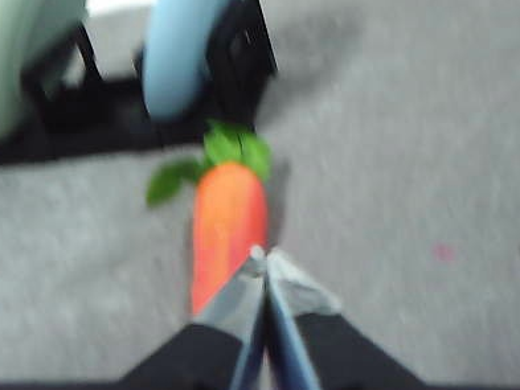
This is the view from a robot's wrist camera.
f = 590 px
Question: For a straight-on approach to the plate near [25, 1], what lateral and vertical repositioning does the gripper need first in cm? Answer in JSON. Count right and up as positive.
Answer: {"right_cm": -16.9, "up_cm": 1.9}

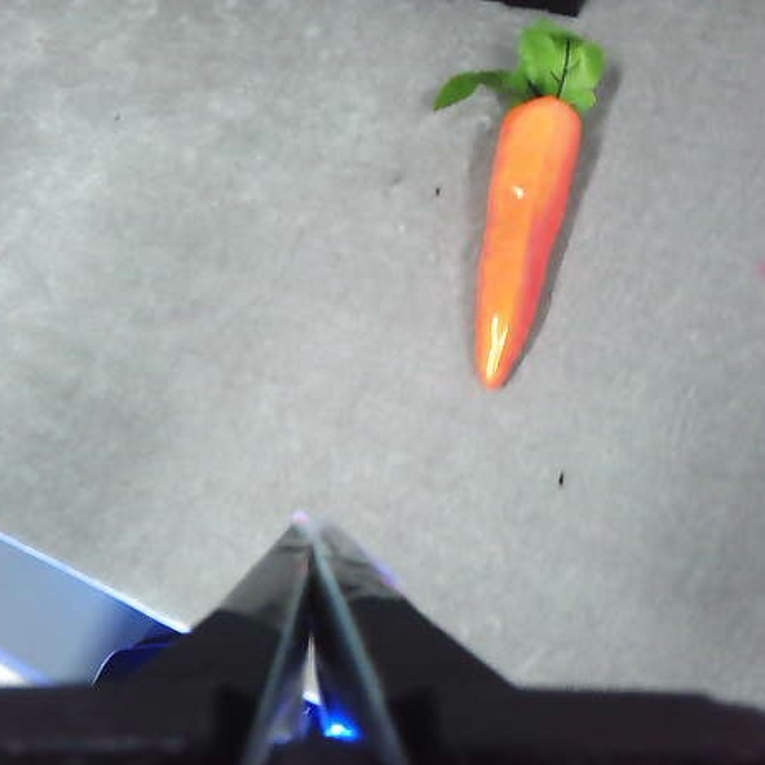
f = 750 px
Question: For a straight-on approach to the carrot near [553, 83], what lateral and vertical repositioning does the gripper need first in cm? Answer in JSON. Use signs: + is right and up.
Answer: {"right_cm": 11.8, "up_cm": 8.2}

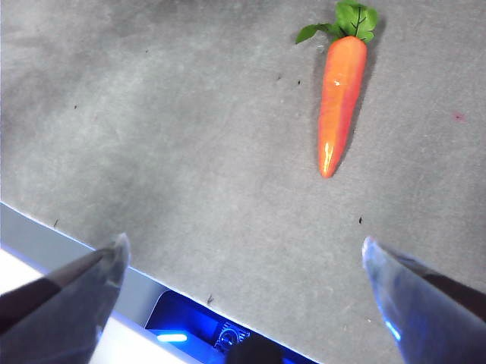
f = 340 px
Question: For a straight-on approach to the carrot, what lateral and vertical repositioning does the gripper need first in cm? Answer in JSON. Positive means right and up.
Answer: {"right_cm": 10.9, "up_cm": 9.9}

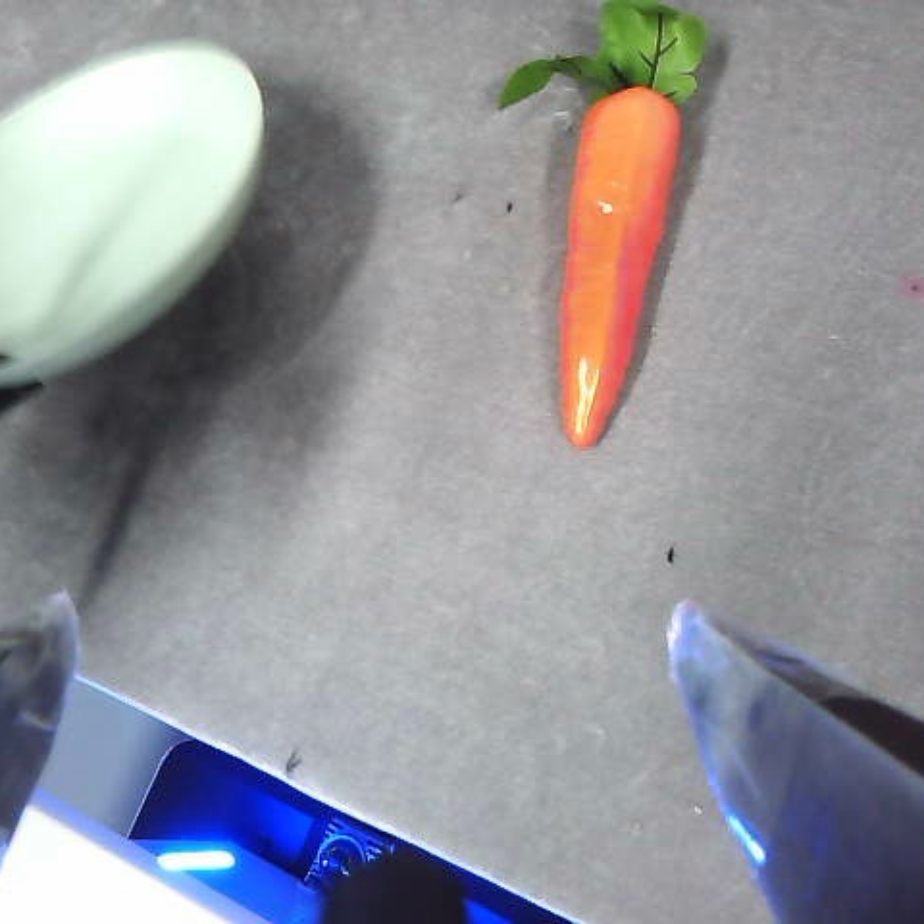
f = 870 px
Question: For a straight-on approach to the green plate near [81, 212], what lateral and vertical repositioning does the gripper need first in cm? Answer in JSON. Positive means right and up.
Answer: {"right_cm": -13.3, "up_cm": 3.4}

